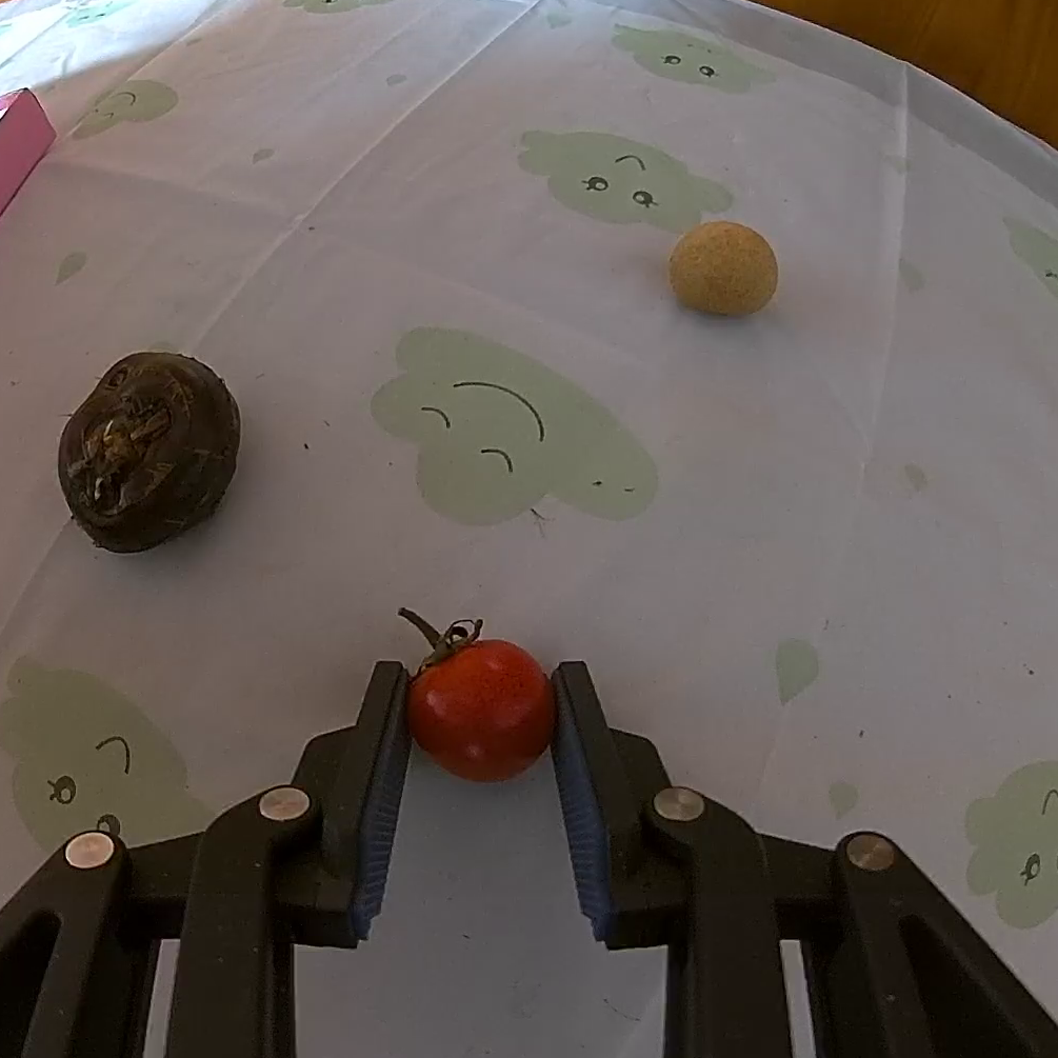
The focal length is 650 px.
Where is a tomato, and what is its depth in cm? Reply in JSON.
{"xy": [481, 710], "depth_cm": 10.4}
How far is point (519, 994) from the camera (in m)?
0.099
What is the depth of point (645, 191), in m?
0.172
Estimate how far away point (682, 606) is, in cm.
12.8
